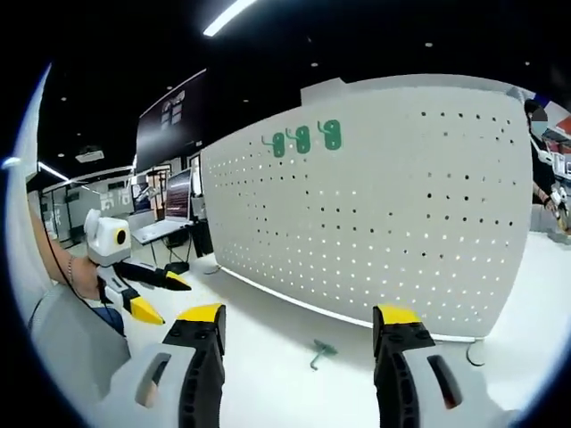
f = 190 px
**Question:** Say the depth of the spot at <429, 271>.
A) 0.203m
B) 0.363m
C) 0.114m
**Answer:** A

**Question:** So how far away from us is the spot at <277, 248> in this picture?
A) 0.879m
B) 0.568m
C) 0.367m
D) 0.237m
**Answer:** C

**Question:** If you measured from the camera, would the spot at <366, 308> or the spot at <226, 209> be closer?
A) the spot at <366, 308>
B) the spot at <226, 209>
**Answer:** A

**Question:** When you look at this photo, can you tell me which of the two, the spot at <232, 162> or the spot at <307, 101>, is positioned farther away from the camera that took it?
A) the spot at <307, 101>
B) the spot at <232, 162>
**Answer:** A

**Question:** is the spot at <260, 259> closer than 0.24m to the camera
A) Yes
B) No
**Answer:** B

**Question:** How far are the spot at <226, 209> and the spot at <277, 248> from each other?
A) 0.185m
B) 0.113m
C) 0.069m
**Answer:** A

